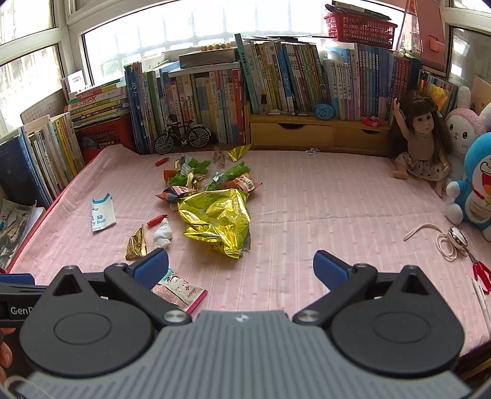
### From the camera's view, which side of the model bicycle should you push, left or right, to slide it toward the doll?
left

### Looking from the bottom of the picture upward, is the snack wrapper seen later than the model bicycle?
no

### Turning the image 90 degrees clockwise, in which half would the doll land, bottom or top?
bottom

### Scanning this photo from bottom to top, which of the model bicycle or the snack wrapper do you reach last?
the model bicycle

